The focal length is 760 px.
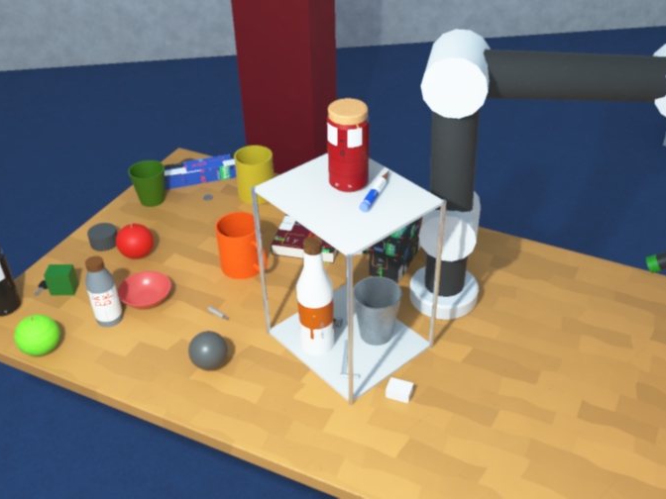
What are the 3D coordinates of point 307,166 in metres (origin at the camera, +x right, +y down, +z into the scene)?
(-0.041, -0.134, 1.231)

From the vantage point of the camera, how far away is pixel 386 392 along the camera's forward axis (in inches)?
49.90

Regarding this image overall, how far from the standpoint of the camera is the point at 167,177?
1736 mm

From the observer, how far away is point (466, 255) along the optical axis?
1307 mm

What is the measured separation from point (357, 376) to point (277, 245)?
37.8 cm

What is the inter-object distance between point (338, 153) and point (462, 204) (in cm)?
26.3

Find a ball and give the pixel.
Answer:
(207, 350)

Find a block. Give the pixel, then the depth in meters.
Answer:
[61, 279], 1.451 meters

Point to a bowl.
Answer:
(144, 289)

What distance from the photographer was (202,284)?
1493mm

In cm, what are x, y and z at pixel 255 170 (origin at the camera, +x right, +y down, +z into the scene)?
(-16.8, -17.1, 164.9)

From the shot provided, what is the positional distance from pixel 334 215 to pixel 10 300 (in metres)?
0.679

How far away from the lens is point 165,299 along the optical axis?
57.55 inches

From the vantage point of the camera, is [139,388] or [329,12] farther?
[329,12]

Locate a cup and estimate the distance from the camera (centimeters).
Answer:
[377,319], 129.0 centimeters

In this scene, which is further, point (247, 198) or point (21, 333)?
point (247, 198)

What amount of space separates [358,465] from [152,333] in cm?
47.1

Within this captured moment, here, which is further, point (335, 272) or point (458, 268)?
point (335, 272)

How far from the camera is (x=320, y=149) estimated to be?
2.682 metres

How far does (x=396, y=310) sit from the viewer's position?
1.302 m

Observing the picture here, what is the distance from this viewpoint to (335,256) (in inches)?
61.02
